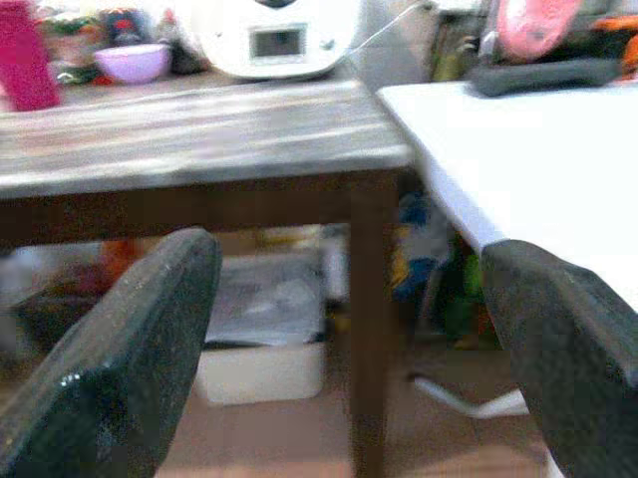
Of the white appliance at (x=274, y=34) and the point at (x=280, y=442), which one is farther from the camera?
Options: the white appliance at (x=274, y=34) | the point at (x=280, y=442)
the point at (x=280, y=442)
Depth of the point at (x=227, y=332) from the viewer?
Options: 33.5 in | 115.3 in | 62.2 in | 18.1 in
33.5 in
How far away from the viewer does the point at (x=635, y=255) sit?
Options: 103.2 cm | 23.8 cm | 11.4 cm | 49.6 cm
23.8 cm
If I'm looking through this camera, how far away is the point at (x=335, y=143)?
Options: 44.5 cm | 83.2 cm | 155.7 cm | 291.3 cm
44.5 cm
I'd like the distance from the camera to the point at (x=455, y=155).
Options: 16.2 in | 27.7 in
16.2 in
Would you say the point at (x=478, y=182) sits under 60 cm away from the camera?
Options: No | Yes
Yes
